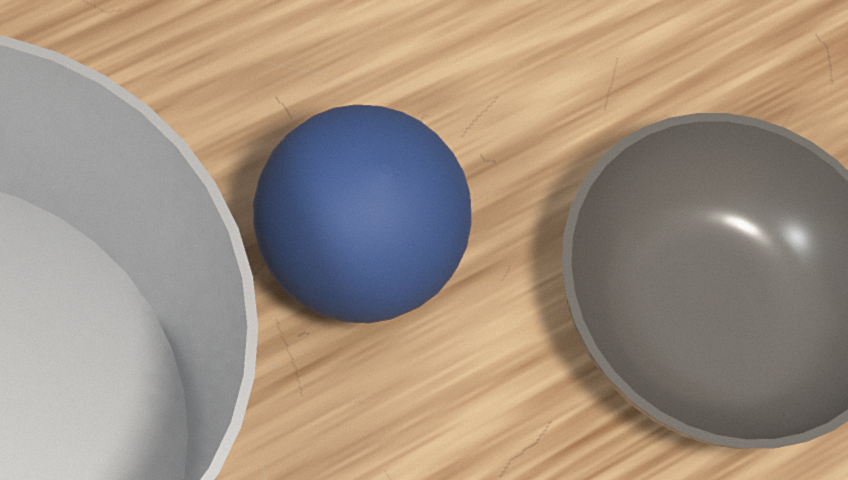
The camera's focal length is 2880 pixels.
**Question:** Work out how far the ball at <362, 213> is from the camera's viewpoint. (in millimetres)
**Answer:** 846

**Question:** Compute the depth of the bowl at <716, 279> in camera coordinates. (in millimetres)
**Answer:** 932

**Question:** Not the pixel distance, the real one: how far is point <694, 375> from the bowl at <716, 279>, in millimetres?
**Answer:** 35

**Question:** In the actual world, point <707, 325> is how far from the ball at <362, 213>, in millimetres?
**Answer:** 139

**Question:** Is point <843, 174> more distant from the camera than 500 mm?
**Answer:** Yes

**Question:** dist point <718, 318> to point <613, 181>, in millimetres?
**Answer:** 57

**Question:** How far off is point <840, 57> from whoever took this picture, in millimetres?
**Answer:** 980

